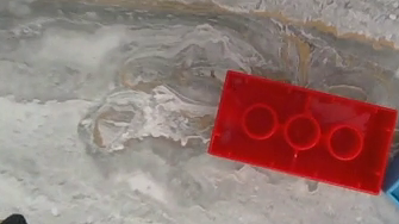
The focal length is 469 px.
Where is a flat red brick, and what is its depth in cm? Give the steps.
Position in the image: (304, 130)
Opposite edges: (217, 112), (389, 153)
Size in the image = sqrt((389 - 217)^2 + (153 - 112)^2) = 177 px
Actual size ≈ 6.4 cm
Distance from the camera = focal length * actual size / size in the image = 469 * 6.4 / 177 = 17.0 cm
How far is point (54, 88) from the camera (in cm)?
19.7
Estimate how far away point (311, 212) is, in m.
0.191
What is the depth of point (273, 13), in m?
0.195
